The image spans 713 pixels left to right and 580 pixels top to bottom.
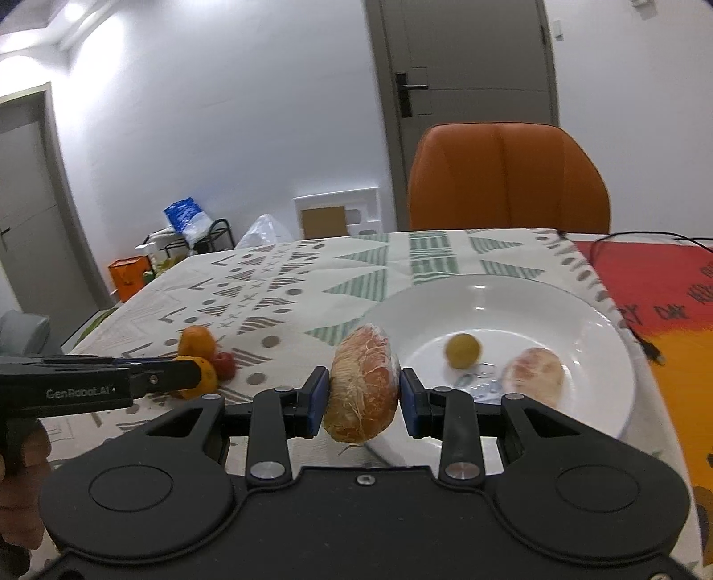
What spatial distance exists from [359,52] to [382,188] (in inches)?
28.92

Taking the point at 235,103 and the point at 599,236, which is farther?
the point at 235,103

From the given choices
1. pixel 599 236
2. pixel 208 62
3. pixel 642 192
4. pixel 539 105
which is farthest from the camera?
pixel 208 62

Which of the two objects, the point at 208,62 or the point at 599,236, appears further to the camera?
the point at 208,62

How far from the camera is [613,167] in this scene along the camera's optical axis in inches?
36.32

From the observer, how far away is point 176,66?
1421 millimetres

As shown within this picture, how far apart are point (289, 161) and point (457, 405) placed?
181.5 cm

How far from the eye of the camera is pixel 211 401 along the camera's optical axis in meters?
0.083

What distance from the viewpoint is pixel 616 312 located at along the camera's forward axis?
0.236 metres

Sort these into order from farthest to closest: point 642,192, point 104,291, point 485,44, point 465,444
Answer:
point 104,291
point 485,44
point 642,192
point 465,444

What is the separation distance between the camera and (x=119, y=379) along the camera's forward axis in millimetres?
123

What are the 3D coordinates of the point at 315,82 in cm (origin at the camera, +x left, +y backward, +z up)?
(25.9, -143.7, 108.0)

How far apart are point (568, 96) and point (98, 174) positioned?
312.1cm

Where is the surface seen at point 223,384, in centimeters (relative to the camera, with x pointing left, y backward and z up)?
(12.9, -27.4, -8.1)

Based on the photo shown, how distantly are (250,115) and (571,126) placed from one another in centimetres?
165.7

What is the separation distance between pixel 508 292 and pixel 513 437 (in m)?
0.226

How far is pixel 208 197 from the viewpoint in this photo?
1.852 metres

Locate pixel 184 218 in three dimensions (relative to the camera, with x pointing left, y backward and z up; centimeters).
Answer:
(109.1, -175.7, 45.7)

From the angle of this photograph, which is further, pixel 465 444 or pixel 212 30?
pixel 212 30

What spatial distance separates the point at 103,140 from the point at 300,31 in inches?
66.65

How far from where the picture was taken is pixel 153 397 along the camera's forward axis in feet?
0.871

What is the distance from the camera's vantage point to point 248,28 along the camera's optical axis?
1.292m

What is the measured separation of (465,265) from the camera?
1.267 feet
